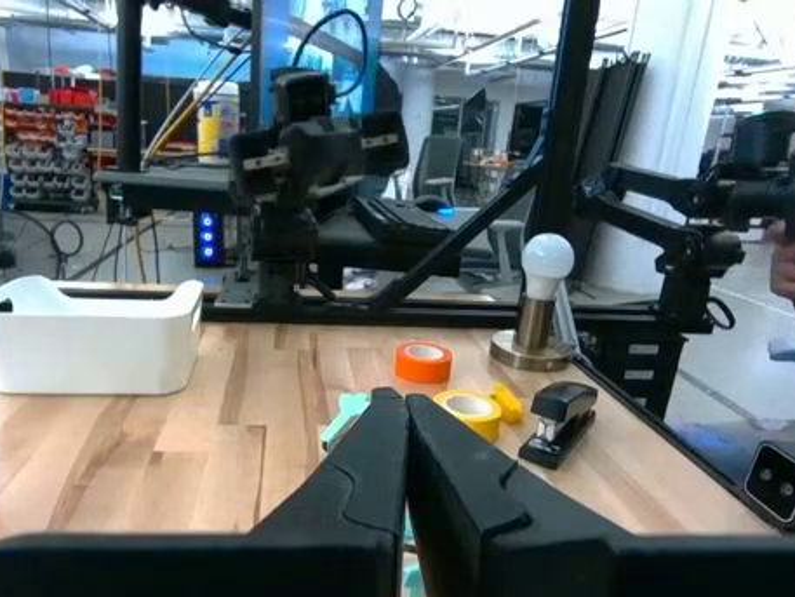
**Question:** Quick one: fingertip distance to the yellow tape roll at [470, 406]? In cm, please. Roughly is fine. Return JSON.
**Answer:** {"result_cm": 33}

**Question:** fingertips—the white bin at [66, 345] distance? In cm, please. Roughly is fine. Return JSON.
**Answer:** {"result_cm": 37}

